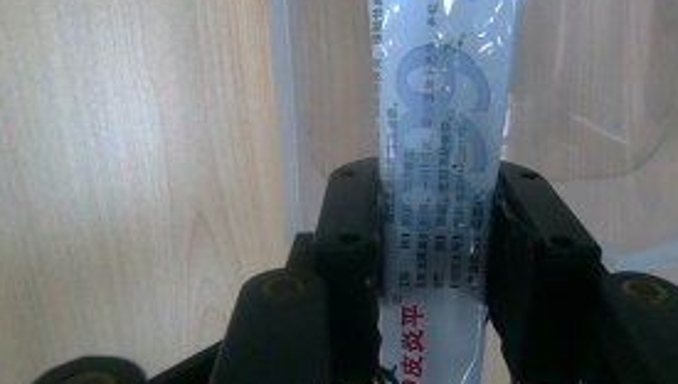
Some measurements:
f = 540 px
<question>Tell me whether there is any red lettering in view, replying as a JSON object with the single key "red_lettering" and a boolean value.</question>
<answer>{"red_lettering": true}</answer>
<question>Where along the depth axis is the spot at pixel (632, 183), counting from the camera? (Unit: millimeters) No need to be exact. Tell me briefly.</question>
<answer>About 257 mm.</answer>
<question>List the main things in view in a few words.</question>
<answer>black gripper, printed tube, clear plastic container, wooden surface</answer>
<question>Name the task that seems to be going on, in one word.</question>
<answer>Grasping</answer>
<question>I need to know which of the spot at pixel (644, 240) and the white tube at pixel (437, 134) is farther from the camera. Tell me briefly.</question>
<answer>The spot at pixel (644, 240) is farther.</answer>
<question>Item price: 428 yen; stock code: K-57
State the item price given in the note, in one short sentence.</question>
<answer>The item price is 428 yen.</answer>
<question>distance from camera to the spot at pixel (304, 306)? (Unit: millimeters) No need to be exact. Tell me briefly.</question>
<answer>Somewhere near 70 mm.</answer>
